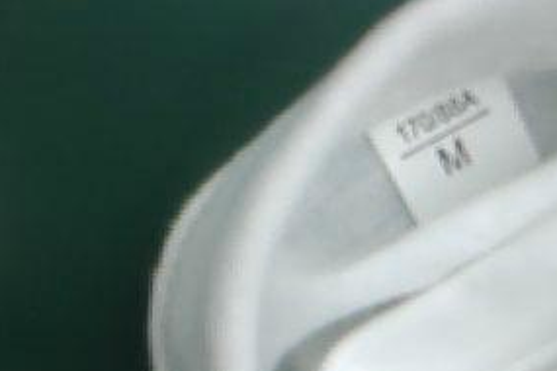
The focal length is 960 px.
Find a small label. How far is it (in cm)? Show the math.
Position in the image: (464, 139)
Opposite edges: (391, 178), (519, 114)
Size in pixels = sqrt((519 - 391)**2 + (178 - 114)**2) = 143 px
Actual size ~ 1.5 cm
Distance = focal length * actual size / size in pixels = 960 * 1.5 / 143 = 10.1 cm
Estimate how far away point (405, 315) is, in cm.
10.3
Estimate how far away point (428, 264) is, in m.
0.10
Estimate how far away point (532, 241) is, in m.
0.10
